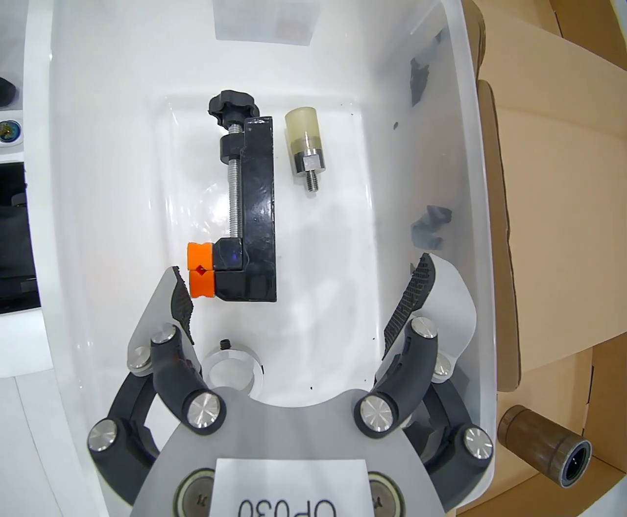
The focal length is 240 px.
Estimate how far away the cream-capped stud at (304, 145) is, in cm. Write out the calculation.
True size ~ 6.5 cm
Edges: (298, 107), (312, 190)
Size in pixels = sqrt((312 - 298)**2 + (190 - 107)**2) = 84 px
Distance = focal length * true size / size in pixels = 240 * 6.5 / 84 = 18.6 cm
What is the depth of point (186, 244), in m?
0.186
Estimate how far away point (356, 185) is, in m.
0.206
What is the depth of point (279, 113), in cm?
19.6
